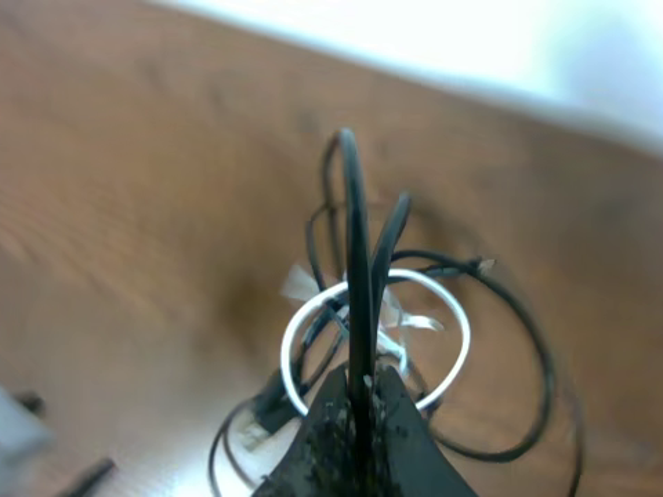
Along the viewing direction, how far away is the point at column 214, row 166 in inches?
19.6
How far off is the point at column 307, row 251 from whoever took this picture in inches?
18.4
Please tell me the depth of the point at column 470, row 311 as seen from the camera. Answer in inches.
17.3
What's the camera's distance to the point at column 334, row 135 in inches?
19.6
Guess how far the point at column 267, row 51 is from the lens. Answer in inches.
20.9
